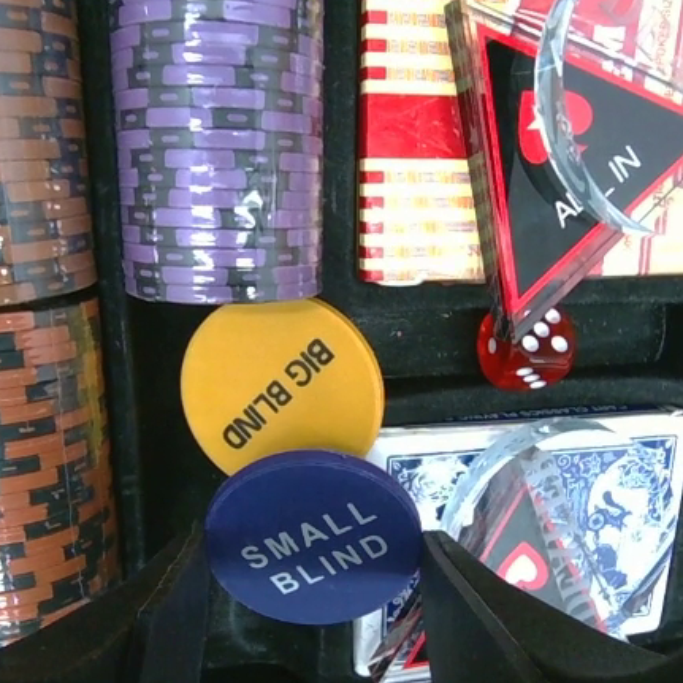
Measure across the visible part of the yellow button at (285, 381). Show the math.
Real size ≈ 4.6 cm
Endpoints: (179, 396), (379, 368)
Size in the image = √((379 − 179)² + (396 − 368)²) = 202 px
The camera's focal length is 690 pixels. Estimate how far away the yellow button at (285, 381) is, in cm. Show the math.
Distance from the camera = focal length × real size ÷ size in the image = 690 × 4.6 ÷ 202 = 15.7 cm
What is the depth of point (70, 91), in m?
0.120
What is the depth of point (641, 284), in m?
0.172
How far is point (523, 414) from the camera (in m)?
0.173
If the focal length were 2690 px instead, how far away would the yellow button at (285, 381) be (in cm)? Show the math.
Distance from the camera = focal length × real size ÷ size in the image = 2690 × 4.6 ÷ 202 = 61.3 cm
